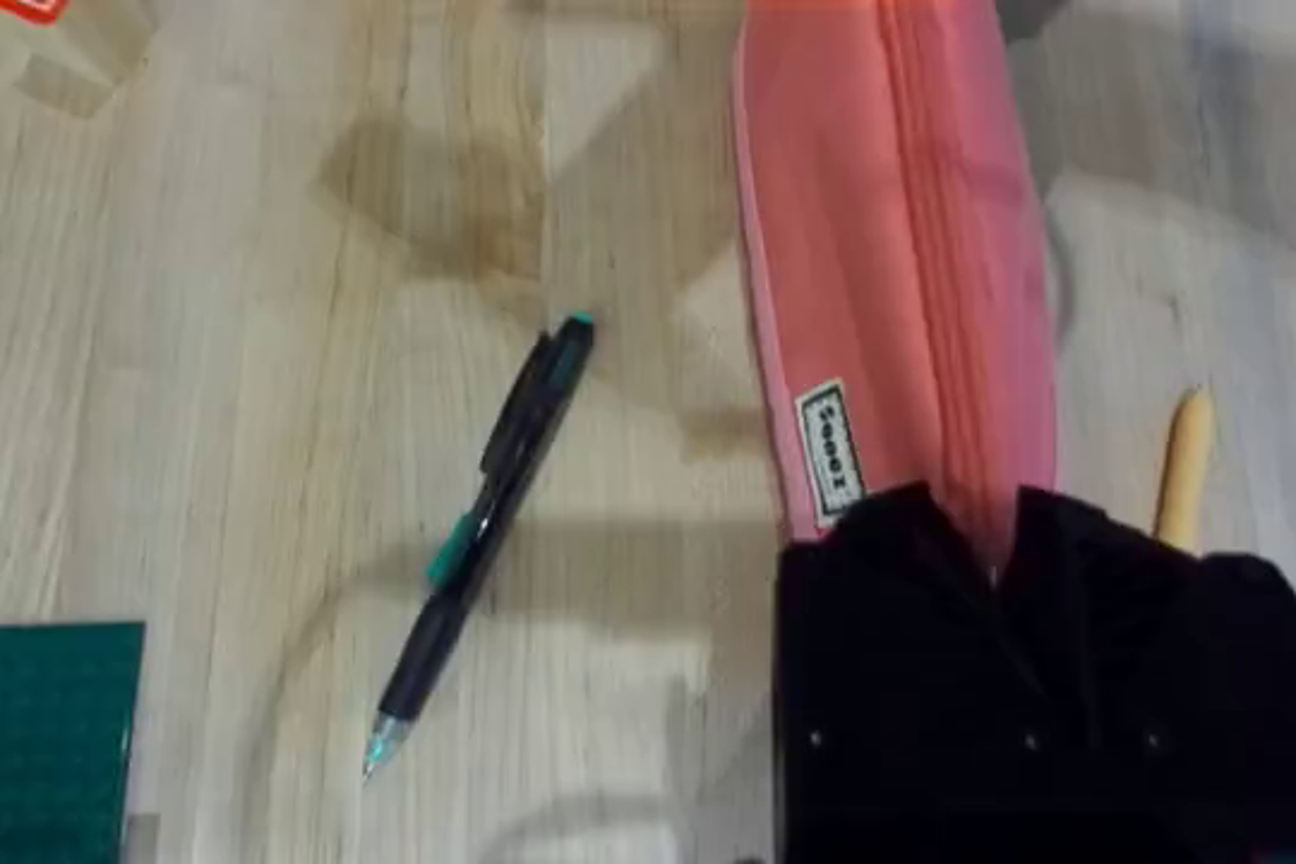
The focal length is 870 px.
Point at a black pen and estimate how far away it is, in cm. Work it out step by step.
Location: (478, 541)
Edges: (362, 771), (579, 314)
Apparent size = sqrt((579 - 362)^2 + (771 - 314)^2) = 506 px
Actual size: about 14.7 cm
Depth = focal length * actual size / apparent size = 870 * 14.7 / 506 = 25.3 cm
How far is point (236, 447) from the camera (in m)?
0.27
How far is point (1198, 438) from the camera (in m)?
0.28
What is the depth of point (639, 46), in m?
0.30
